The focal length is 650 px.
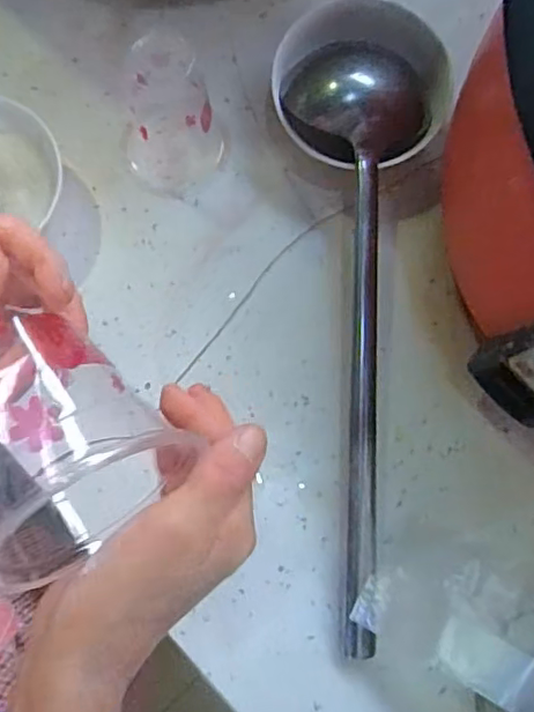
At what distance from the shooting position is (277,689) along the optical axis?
48.6 cm

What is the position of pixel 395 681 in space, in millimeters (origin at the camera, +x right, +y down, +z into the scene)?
(97, 244, 489)

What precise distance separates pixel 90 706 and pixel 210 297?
34.2cm

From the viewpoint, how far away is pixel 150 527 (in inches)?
10.14

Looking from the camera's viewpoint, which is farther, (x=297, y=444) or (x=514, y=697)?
(x=297, y=444)

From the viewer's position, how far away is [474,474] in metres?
0.522

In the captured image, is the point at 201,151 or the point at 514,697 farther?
the point at 201,151

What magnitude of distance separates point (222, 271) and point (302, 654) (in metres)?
0.309

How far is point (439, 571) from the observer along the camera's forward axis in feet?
1.526

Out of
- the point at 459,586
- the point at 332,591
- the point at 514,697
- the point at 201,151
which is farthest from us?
the point at 201,151

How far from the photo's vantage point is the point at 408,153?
0.513 metres

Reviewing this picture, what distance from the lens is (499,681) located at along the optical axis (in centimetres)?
41.2

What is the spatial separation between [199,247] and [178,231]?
0.076 ft

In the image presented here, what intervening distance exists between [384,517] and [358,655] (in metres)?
0.101

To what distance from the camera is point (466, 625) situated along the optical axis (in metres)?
0.432

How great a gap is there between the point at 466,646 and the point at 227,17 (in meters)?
0.548

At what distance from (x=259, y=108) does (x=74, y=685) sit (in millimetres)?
488

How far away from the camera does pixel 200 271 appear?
539 mm

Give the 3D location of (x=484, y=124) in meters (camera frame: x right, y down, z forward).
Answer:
(0.158, -0.168, 0.477)

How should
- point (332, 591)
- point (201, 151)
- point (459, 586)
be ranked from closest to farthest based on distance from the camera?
1. point (459, 586)
2. point (332, 591)
3. point (201, 151)

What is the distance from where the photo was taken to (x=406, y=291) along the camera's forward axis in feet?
1.793

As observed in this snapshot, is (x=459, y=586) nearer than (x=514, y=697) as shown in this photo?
No

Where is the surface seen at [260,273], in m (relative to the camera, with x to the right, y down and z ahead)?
(-0.005, -0.069, 0.541)
